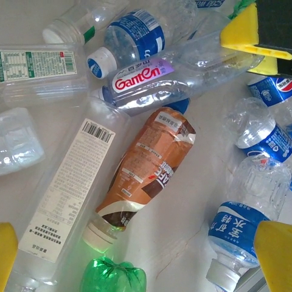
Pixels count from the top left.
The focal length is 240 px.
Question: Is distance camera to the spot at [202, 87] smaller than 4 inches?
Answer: no

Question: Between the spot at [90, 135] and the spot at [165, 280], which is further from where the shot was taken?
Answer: the spot at [165, 280]

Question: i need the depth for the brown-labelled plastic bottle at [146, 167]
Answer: 9.4 inches

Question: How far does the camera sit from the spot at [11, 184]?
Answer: 9.4 inches

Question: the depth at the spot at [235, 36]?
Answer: 8.5 inches

